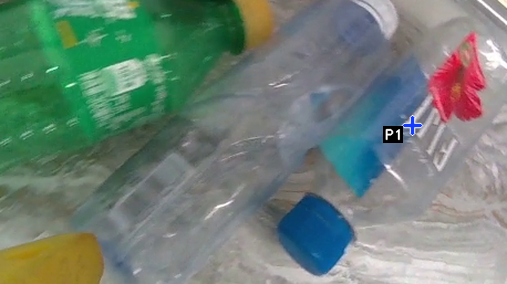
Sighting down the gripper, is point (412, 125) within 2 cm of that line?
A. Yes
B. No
B. No
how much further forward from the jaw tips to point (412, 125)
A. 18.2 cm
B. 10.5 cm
B. 10.5 cm
